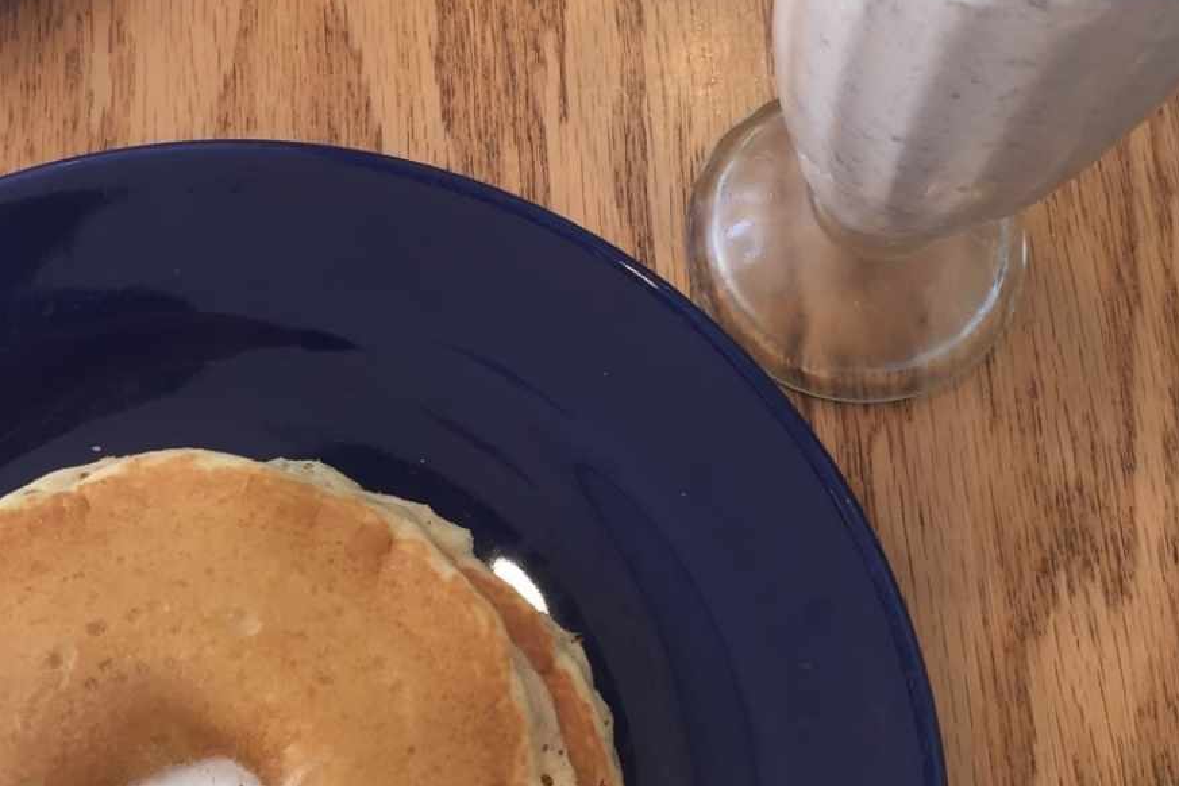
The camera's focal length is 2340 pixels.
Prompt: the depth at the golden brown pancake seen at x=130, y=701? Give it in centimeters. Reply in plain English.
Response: The distance between the camera and the golden brown pancake seen at x=130, y=701 comes out to 44 centimeters.

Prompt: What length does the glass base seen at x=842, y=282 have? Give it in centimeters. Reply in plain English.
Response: Tip to tip, the glass base seen at x=842, y=282 measures about 7 centimeters.

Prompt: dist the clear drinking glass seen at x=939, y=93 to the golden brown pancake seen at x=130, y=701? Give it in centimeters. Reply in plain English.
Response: Between the clear drinking glass seen at x=939, y=93 and the golden brown pancake seen at x=130, y=701, the distance is 19 centimeters.

